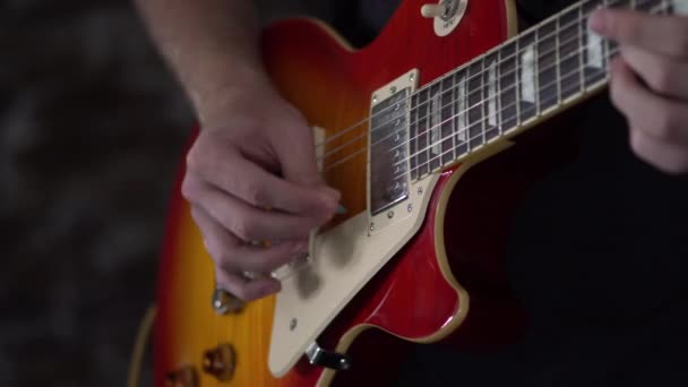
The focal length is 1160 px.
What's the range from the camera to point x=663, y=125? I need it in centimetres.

53.4 cm.

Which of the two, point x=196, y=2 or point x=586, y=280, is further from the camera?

Point x=196, y=2.

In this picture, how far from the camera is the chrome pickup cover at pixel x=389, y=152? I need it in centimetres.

67.1 cm.

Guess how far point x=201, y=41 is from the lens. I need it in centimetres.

83.6 cm.

